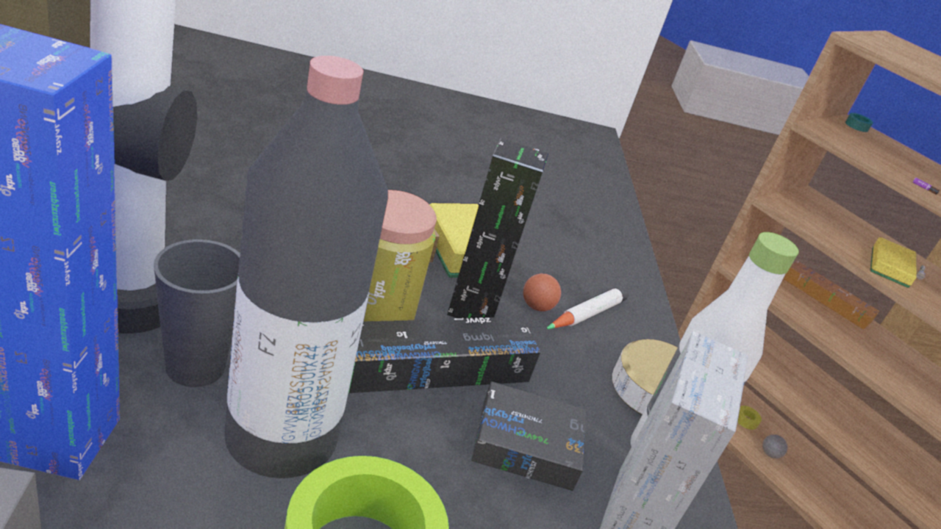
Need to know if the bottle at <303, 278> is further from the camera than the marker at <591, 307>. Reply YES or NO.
NO
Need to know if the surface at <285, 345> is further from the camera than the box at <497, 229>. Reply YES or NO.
NO
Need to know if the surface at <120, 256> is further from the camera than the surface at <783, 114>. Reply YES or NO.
NO
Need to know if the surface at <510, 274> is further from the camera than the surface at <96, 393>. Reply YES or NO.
YES
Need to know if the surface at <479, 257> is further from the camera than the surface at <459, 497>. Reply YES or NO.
YES
